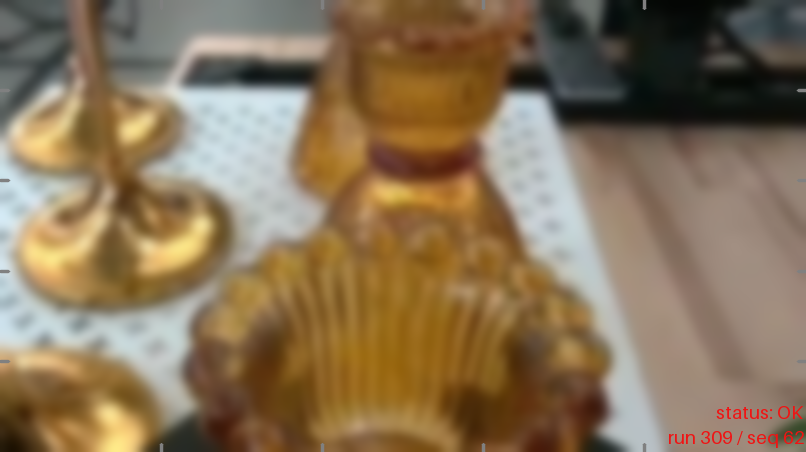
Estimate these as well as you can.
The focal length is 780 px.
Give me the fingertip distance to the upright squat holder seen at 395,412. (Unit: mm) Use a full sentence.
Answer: Measured from the fingertips, the upright squat holder seen at 395,412 is 6 mm away.
